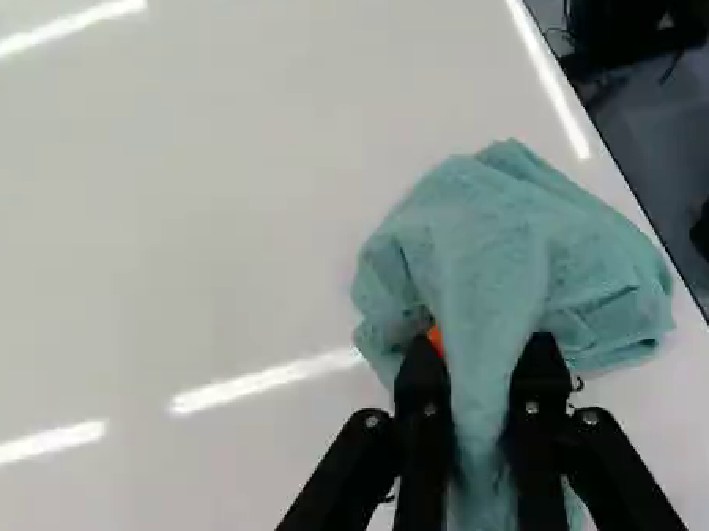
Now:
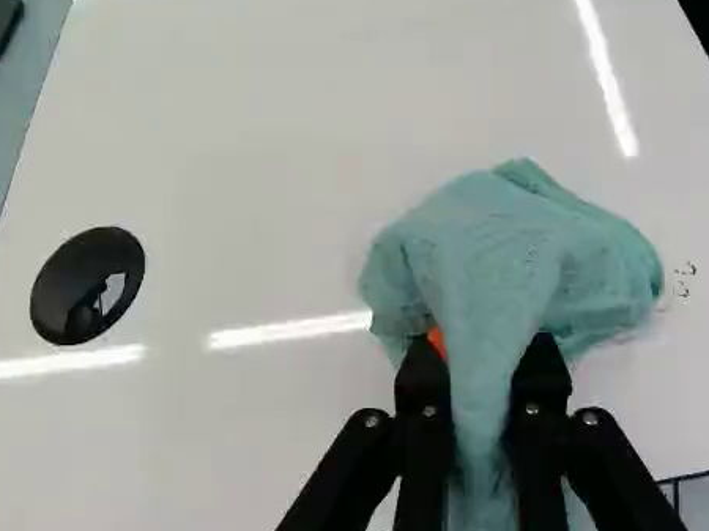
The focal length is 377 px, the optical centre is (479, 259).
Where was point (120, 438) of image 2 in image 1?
out of view
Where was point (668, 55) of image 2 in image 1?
[538, 110]
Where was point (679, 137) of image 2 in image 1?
hidden
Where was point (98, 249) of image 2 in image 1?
out of view
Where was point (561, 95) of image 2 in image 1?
[415, 172]
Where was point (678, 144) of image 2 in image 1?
hidden
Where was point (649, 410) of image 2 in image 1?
out of view
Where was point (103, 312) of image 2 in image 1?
out of view
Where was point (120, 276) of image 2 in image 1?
out of view
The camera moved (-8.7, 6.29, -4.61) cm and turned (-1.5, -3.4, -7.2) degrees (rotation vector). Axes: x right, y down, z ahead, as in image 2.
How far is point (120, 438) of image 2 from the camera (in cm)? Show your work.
Same point in image 1: out of view, so can't triangulate
Depth by eye ≈ 22.5 cm
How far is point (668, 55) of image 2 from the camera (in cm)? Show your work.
Same point in image 1: (538, 110)
Lens distortion: small
Corrected for the turn = (538, 110) rotated by (1.5, 3.4, 7.2) degrees = (581, 107)
Disparity in x = 581 - 668 = -87 px
Pixels from centre = 581 - 479 = 102 px
Depth = (focal length · move right - pixels from centre · move ahead) / disparity = (377 · (-8.7) - 102 · (-4.61)) / (-87) = (-3279.9 - (-470.22)) / (-87) = -2809.68 / (-87) = 32.3 cm
